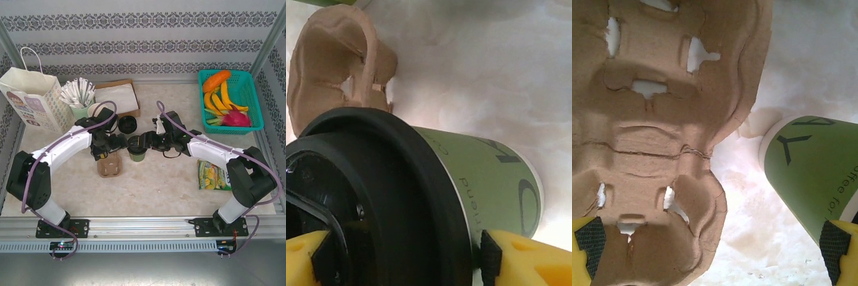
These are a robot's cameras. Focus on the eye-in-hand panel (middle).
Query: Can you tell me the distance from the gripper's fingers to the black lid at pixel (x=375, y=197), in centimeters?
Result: 2.6 cm
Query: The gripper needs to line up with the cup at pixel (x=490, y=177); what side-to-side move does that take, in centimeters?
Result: right by 2.9 cm
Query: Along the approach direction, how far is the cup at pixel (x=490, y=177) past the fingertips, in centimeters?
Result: 2.4 cm
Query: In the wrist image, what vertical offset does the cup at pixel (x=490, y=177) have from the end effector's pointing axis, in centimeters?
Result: up by 0.8 cm
